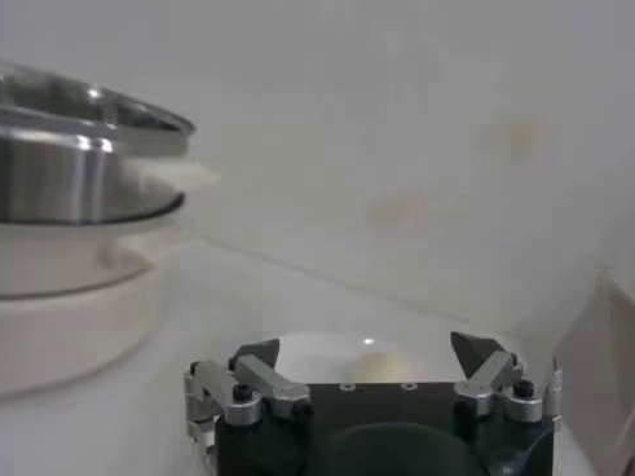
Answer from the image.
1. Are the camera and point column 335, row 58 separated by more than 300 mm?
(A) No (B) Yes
(B)
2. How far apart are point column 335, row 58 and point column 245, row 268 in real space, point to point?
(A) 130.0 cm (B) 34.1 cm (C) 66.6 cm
(B)
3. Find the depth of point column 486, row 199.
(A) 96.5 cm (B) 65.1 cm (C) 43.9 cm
(B)
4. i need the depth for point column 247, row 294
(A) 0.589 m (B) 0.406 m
(A)
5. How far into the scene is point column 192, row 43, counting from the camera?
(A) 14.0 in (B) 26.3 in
(B)
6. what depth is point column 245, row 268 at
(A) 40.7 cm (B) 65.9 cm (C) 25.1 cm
(B)
